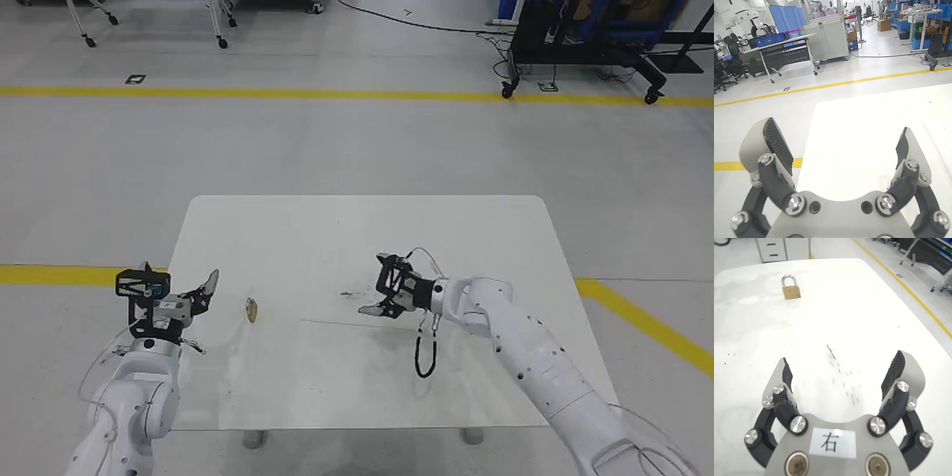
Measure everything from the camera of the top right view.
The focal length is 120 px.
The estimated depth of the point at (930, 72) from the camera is 1.73 m.
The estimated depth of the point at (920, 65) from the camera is 1.97 m.
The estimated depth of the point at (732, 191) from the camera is 1.05 m.
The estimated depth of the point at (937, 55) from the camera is 1.79 m.
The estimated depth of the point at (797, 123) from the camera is 1.58 m.
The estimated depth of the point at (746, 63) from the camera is 3.06 m.
